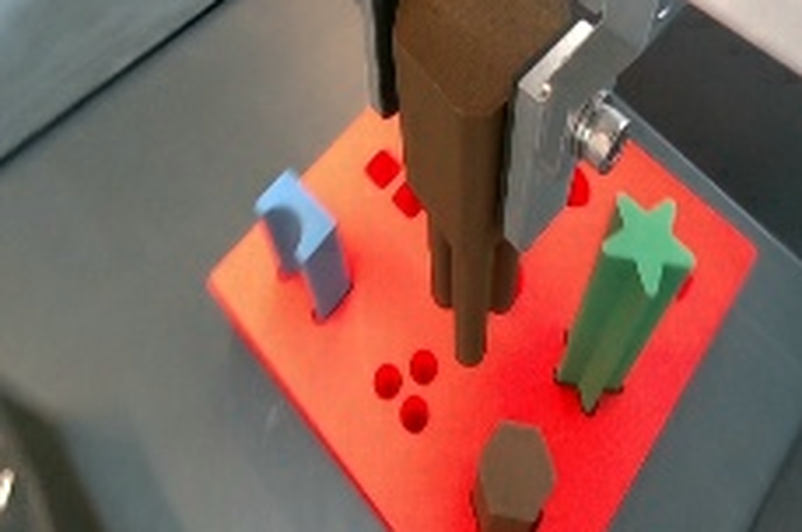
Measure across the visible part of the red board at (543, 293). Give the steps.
Real size ≈ 23.3 cm
Edges: (357, 487), (663, 169)
Apparent size = √((663 - 357)² + (487 - 169)²) = 441 px
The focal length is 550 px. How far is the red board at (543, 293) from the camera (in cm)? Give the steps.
Depth = focal length × real size / apparent size = 550 × 23.3 / 441 = 29.1 cm
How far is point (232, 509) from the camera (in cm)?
31.6
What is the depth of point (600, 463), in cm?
27.6
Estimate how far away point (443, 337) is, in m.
0.30
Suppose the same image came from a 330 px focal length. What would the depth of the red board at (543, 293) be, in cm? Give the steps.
Depth = focal length × real size / apparent size = 330 × 23.3 / 441 = 17.4 cm
